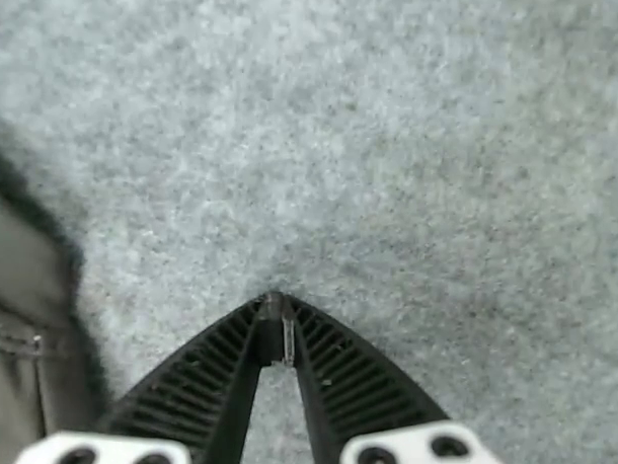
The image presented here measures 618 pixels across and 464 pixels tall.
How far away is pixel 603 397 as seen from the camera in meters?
0.13

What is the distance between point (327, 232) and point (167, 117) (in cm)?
4.6

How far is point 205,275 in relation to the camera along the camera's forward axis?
0.12 metres

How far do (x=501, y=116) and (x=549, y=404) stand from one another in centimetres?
7.9

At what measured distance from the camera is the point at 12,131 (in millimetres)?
105

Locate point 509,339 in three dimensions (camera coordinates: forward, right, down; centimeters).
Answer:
(12.2, 5.2, 2.8)

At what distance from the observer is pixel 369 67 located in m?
0.10

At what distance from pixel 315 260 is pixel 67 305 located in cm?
6.3

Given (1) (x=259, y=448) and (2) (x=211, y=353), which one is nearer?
(2) (x=211, y=353)

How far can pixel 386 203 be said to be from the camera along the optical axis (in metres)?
0.11

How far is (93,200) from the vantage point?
0.359ft

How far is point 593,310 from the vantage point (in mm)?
122

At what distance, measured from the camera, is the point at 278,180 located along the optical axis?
0.11m

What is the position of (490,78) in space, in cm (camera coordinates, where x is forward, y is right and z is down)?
(10.7, 4.2, -3.5)

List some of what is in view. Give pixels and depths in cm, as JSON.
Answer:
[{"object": "olive cloth", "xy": [18, 292], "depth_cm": 10.3}]

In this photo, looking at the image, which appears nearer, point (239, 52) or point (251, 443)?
point (239, 52)
